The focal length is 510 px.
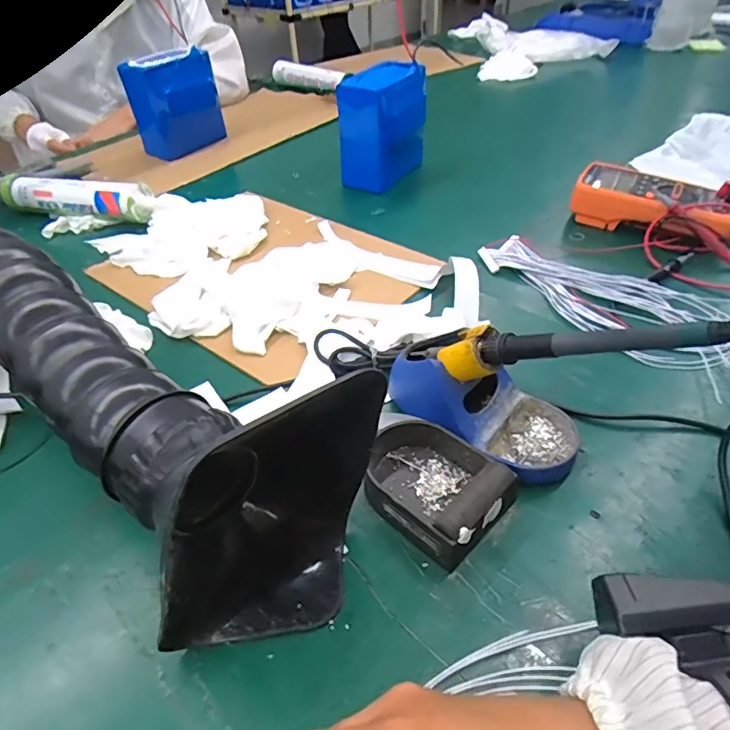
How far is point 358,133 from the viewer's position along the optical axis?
704mm

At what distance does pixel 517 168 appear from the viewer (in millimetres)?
847

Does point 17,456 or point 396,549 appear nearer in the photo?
point 396,549

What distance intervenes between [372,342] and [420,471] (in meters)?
0.150

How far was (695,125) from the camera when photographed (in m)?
0.781

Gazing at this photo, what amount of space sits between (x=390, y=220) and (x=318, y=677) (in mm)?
589

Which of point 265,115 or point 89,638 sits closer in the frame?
point 89,638

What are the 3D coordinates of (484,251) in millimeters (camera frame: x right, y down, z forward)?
(140, -133, 601)

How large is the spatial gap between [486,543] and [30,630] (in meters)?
0.297

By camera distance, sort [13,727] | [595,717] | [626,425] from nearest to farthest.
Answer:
[595,717], [13,727], [626,425]

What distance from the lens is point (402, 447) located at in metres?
0.410

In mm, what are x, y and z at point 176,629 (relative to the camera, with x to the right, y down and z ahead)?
(-110, 154, 299)

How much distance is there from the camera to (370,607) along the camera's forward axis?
32.0 cm

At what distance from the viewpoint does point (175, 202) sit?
0.707 meters

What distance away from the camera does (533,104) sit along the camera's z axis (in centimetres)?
107.5

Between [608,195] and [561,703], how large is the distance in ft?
1.841

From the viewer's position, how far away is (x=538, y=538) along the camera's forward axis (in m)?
0.346

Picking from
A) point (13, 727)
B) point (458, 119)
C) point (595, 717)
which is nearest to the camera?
point (595, 717)

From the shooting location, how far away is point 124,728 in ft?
0.921

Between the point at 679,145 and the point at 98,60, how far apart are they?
3.461 feet

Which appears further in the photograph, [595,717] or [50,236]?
[50,236]

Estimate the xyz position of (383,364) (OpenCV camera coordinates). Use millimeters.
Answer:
(17, 0, 475)

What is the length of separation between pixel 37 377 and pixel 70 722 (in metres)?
0.207
